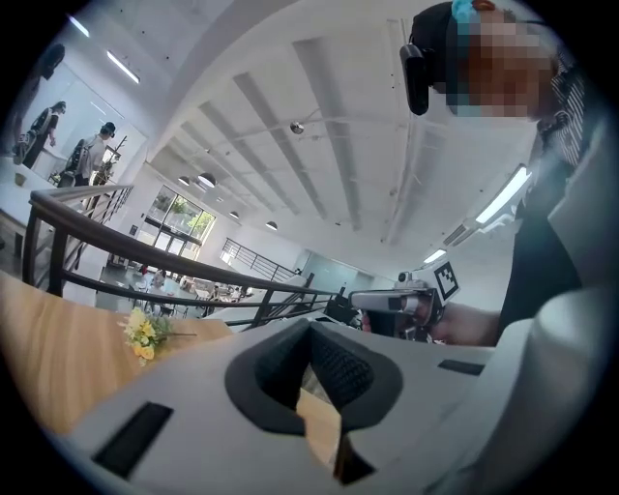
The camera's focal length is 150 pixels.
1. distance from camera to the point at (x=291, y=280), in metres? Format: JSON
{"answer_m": 4.607}
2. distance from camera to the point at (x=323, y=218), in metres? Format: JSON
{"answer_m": 6.007}
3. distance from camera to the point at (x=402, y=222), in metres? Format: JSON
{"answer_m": 3.681}
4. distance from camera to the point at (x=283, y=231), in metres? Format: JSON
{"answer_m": 6.277}
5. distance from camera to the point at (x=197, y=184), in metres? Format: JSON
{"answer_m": 5.063}
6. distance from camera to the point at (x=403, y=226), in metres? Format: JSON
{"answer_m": 3.821}
